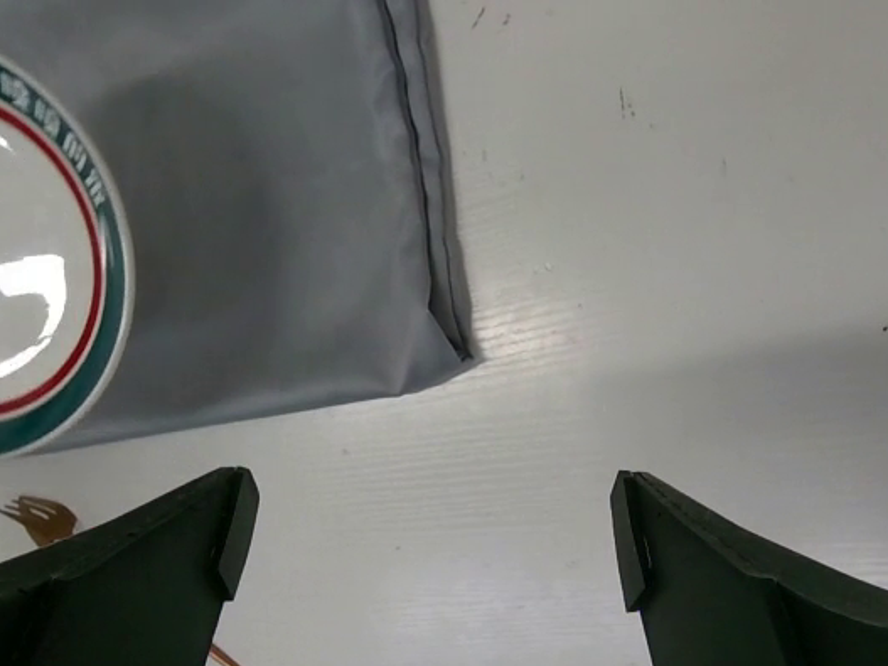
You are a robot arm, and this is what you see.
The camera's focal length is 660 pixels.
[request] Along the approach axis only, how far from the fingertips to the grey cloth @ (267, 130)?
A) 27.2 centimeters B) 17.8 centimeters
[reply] A
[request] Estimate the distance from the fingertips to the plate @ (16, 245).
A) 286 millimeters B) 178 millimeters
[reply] A
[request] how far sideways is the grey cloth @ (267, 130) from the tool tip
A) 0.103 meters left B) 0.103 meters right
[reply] A
